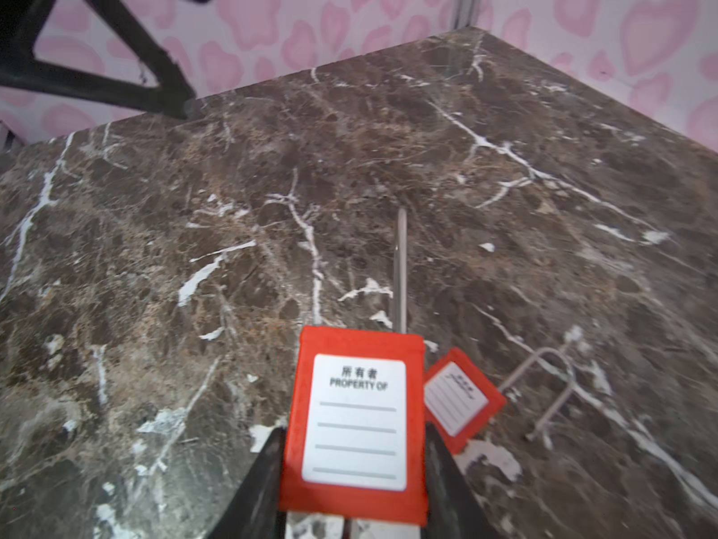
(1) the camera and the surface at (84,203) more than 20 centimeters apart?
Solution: yep
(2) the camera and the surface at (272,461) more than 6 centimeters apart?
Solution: yep
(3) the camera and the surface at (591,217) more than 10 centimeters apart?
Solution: yep
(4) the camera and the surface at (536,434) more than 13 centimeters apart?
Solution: yep
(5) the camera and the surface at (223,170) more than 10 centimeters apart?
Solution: yep
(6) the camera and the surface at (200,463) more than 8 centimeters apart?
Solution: yep
